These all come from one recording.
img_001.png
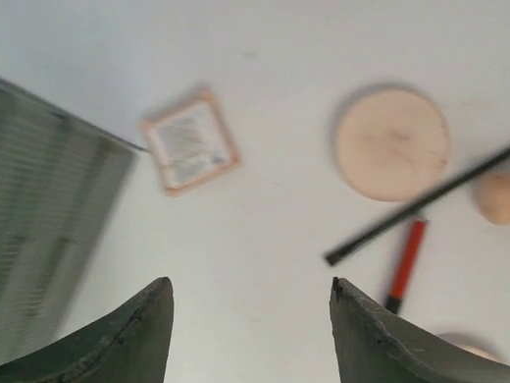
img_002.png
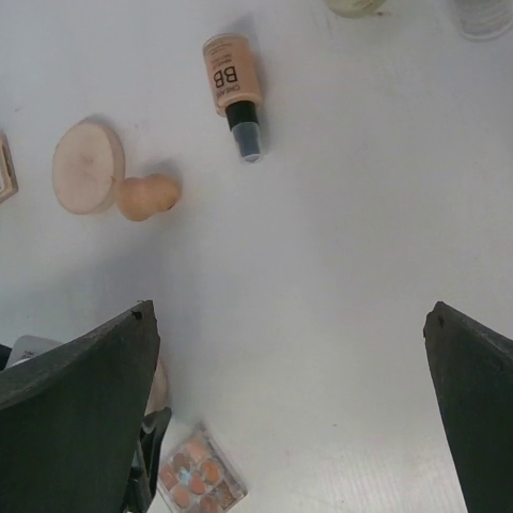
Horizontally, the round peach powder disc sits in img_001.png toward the right.
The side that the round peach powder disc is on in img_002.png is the left.
